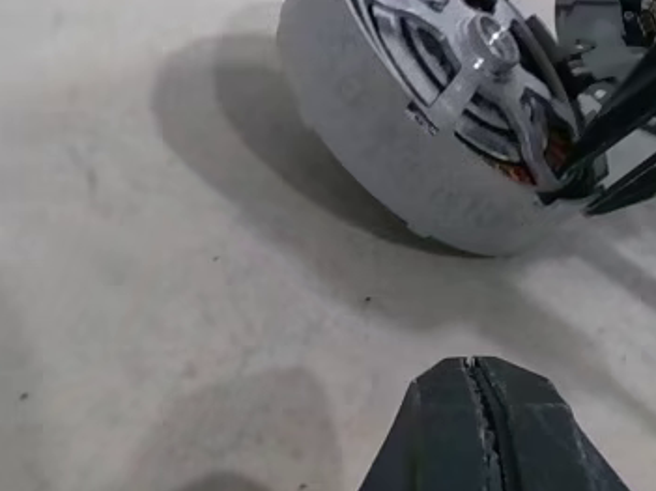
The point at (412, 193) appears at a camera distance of 16 centimetres.
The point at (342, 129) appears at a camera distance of 16 centimetres.
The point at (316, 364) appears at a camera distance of 14 centimetres.
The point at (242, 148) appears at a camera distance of 18 centimetres.
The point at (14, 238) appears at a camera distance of 14 centimetres.
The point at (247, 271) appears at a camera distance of 15 centimetres.
